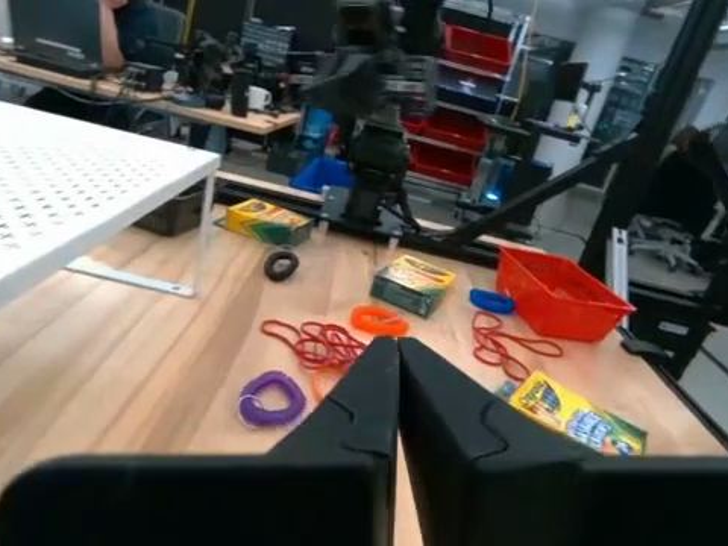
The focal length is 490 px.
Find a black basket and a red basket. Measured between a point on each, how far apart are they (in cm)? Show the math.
Black basket: pixel (172, 220), depth ≈ 58.2 cm
Red basket: pixel (569, 308), depth ≈ 55.5 cm
Offset in the image plane ≈ 47.1 cm
Depth offset = 58.2 - 55.5 = 2.7 cm
Straight-line distance = √(offset in the image plane² + depth offset²) = √(47.1² + 2.7²) = 47.2 cm
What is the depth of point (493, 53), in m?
3.546
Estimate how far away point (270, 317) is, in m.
0.470
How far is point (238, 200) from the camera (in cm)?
73.7
